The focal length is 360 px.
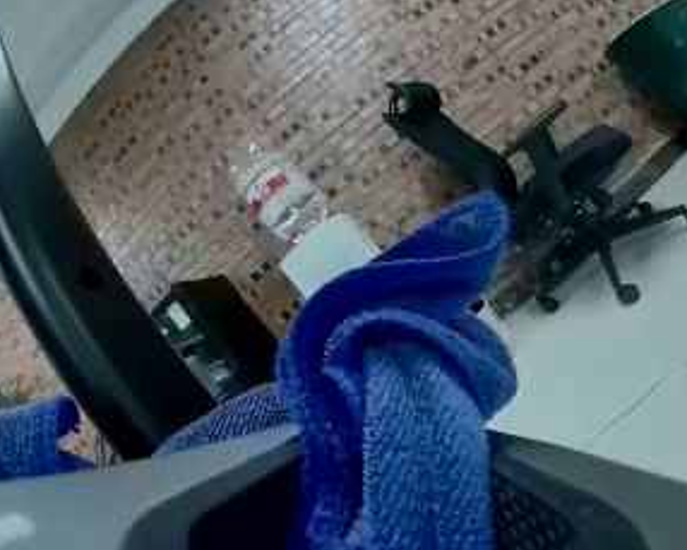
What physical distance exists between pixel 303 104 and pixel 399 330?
1.724 metres

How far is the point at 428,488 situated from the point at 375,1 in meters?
1.965

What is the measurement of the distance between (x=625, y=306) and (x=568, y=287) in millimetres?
397

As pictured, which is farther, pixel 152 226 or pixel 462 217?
pixel 152 226

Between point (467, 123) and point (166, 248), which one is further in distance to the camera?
point (166, 248)

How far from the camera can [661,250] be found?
96.5 cm

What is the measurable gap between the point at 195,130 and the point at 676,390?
205.7 centimetres

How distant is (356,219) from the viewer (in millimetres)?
1633

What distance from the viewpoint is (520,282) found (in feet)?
5.076

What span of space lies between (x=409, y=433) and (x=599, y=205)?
1.388m

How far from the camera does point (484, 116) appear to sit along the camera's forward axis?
1488 mm

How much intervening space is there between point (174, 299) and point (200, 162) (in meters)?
0.728

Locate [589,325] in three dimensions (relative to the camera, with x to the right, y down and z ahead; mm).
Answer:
(785, 171, 1014)

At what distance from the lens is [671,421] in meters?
0.530

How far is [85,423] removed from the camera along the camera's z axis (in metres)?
2.060

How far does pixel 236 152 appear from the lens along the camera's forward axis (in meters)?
1.678

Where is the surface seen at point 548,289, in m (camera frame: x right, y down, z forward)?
(0.787, 0.061, 1.272)

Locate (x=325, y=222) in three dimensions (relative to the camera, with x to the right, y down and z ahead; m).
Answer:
(-0.065, -0.185, 1.275)

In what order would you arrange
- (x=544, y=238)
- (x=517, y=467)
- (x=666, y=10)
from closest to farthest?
(x=517, y=467)
(x=666, y=10)
(x=544, y=238)

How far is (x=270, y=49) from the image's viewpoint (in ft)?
5.226

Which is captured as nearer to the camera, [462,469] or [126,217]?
[462,469]

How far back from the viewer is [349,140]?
159.3 centimetres

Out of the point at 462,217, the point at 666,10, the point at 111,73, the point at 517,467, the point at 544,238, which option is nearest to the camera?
the point at 517,467
